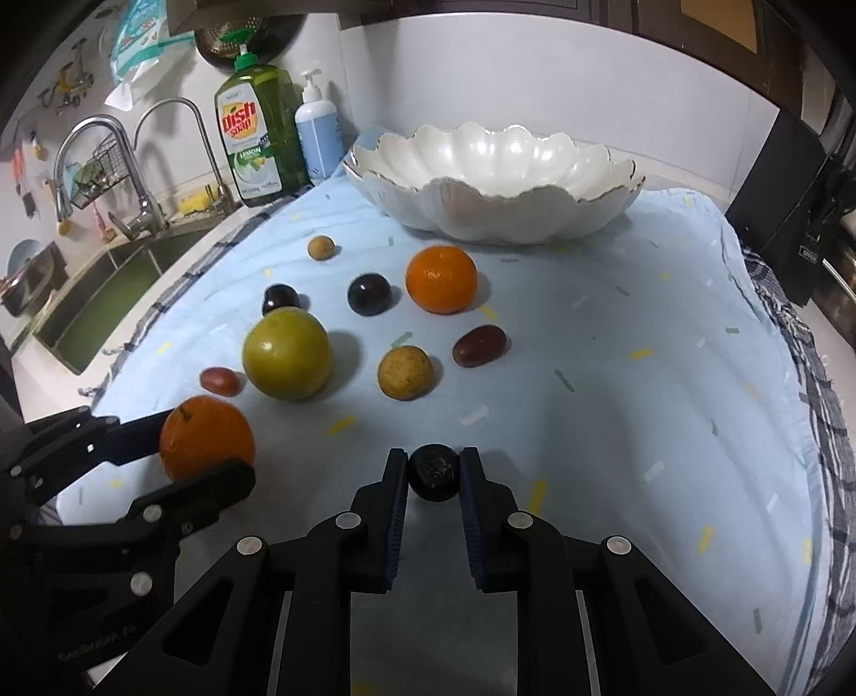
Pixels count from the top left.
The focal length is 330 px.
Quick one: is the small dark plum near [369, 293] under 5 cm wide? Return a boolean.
True

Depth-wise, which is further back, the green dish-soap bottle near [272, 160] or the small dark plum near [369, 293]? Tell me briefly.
The green dish-soap bottle, I'd say.

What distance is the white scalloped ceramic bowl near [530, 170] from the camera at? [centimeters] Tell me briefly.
Roughly 34.0 cm.

